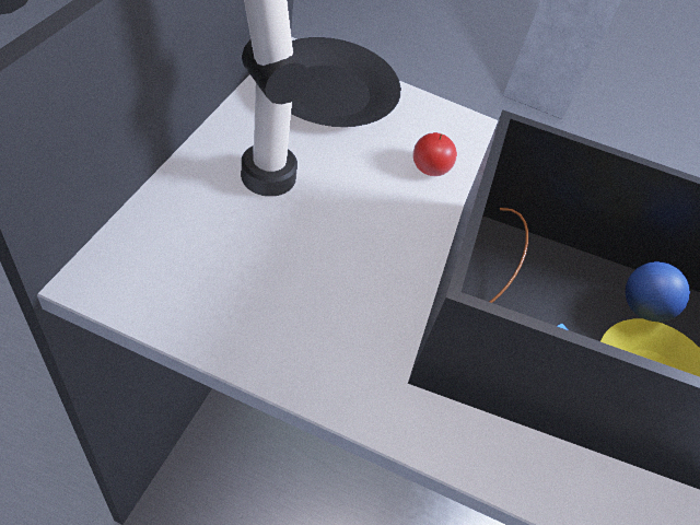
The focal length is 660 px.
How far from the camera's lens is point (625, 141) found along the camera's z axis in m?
2.380

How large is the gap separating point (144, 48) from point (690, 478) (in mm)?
754

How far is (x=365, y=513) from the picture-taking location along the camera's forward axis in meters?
1.440

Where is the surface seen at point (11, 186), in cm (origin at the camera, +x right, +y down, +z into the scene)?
(-31.2, -7.0, 63.2)

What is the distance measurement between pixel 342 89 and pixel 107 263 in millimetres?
456

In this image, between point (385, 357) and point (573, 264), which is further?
point (573, 264)

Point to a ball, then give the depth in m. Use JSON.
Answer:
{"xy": [656, 292], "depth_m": 0.770}

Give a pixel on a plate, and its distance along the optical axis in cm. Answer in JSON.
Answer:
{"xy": [343, 83], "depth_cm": 104.2}

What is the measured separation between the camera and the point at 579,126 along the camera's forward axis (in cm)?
239.5

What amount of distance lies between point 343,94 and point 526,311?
44.5 cm

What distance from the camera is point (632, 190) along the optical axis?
798mm

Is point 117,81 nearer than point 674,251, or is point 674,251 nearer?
point 117,81

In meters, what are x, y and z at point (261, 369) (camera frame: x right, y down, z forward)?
(-0.095, 0.115, 0.725)

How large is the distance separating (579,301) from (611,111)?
6.219ft

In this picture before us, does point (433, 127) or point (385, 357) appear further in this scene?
point (433, 127)

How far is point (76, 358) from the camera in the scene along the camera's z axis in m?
0.887

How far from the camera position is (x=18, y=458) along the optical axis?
141.8 cm

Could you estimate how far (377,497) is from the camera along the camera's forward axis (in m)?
1.465

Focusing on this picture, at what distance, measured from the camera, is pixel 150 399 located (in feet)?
3.978
